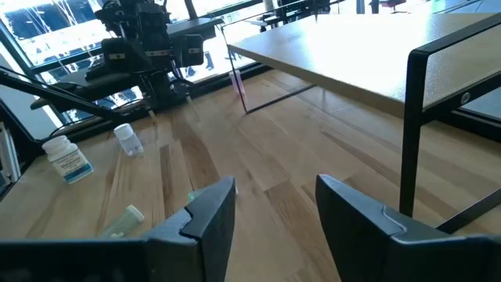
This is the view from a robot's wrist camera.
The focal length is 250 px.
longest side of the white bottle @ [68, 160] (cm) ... 8.6
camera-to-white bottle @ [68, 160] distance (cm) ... 46.1
